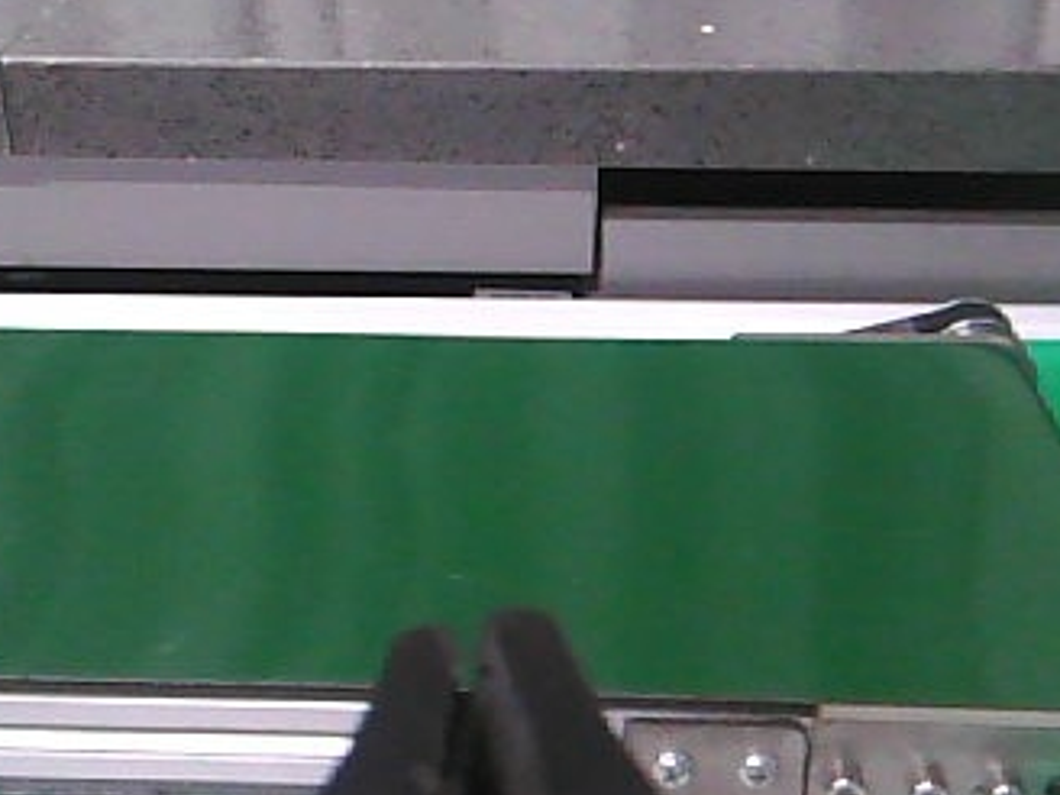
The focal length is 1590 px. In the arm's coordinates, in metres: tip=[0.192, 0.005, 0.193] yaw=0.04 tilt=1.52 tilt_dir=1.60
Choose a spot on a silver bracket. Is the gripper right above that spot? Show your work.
Silver bracket: at (954, 783)
Spot straight below the gripper: below the picture
Error right in the picture ≈ 0.088 m
Error up in the picture ≈ 0.140 m
Picture right, in the arm's axes = (cos(yaw), sin(yaw)) = (cos(0.04), sin(0.04)) = (0.999, 0.040)
Picture up, in the arm's axes = (-sin(yaw), cos(yaw)) = (-0.040, 0.999)
Move = error right × picture right + error up × picture up = 0.088 × (0.999, 0.040) + 0.140 × (-0.040, 0.999) = (0.082, 0.143) m
Target = tip + move = (0.192, 0.005) + (0.082, 0.143) = (0.274, 0.148) m
Length of the move = √(0.082² + 0.143²) = 0.165 m
Lined up (within 0.02 m)? 0.165 ≥ 0.02, so no
